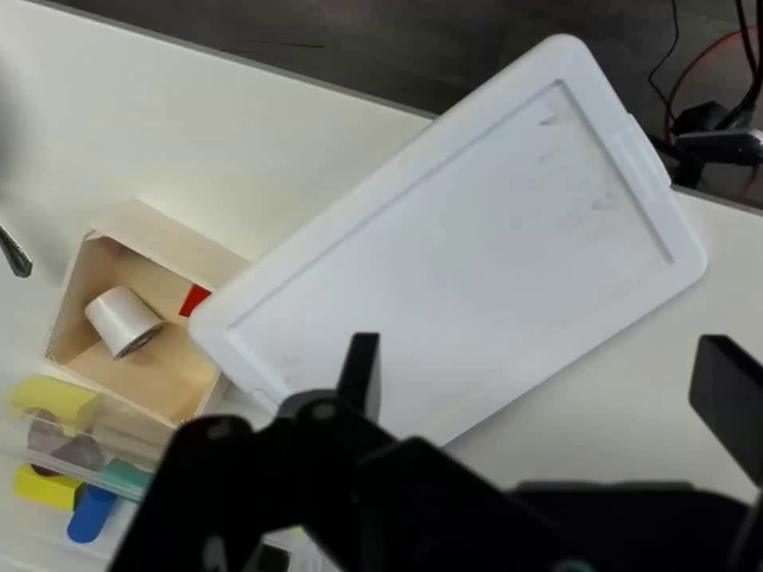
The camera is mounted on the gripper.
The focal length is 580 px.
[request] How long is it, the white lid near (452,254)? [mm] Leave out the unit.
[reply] 330
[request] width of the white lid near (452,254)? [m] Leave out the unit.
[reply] 0.200
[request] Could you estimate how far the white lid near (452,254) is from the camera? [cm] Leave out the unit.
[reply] 41.2
